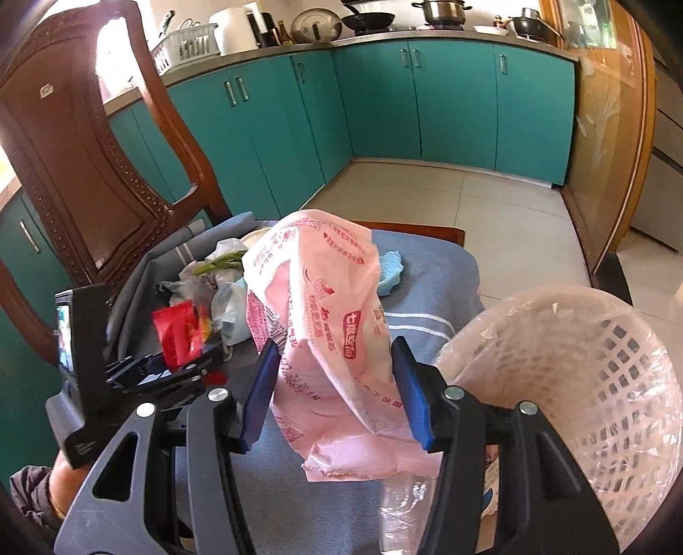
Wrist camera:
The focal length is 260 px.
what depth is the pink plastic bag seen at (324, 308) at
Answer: 3.8 inches
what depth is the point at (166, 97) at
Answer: 11.4 inches
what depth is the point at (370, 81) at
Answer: 43.3 inches
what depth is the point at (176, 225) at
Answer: 14.0 inches
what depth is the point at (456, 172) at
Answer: 49.9 inches
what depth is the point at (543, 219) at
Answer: 35.6 inches
